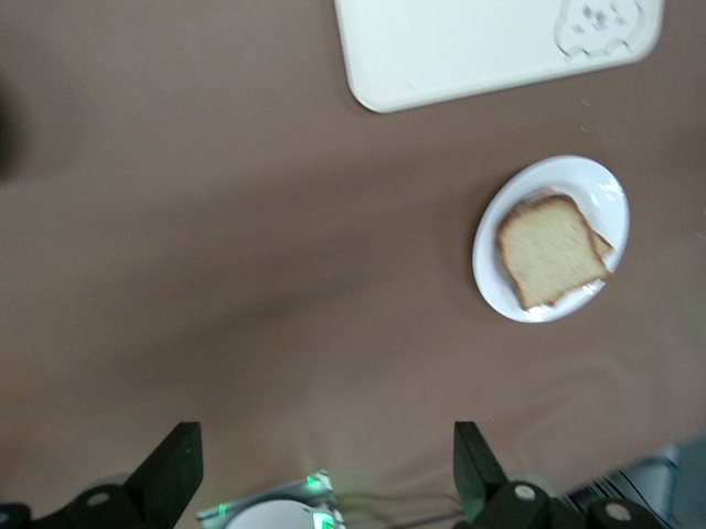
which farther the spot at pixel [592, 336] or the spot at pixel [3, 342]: the spot at pixel [592, 336]
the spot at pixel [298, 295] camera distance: 20.4 in
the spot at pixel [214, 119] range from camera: 16.8 in
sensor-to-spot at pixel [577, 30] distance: 18.9 in
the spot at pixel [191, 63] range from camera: 16.0 in
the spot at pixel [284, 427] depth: 23.0 in
